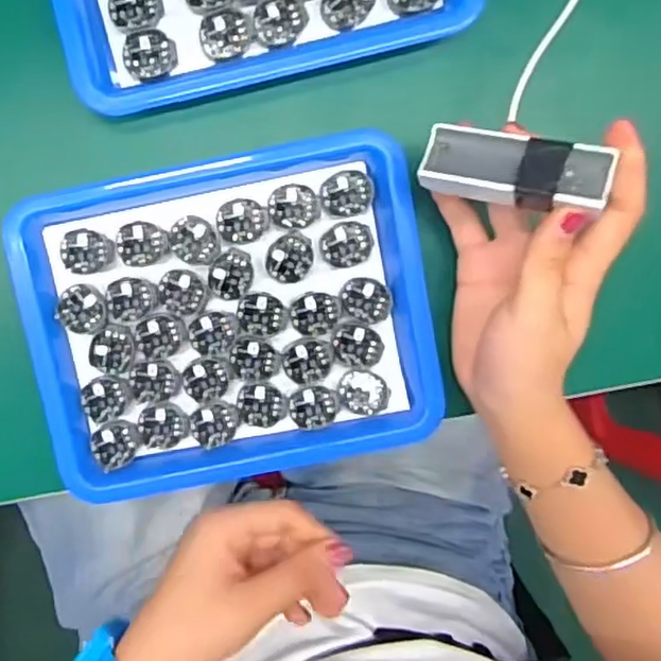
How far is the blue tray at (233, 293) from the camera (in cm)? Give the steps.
Edge pixels: (30, 360), (425, 279)
Real size ≈ 22.9 cm
Size in pixels = √((425 − 30)² + (360 − 279)²) = 403 px
Focal length ≈ 670 px
Distance from the camera = focal length × real size / size in pixels = 670 × 22.9 / 403 = 38.1 cm
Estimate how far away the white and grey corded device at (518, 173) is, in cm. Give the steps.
Edge pixels: (422, 156), (612, 185)
Real size ≈ 8.6 cm
Size in pixels = √((612 − 422)² + (185 − 156)²) = 192 px
Distance from the camera = focal length × real size / size in pixels = 670 × 8.6 / 192 = 30.0 cm
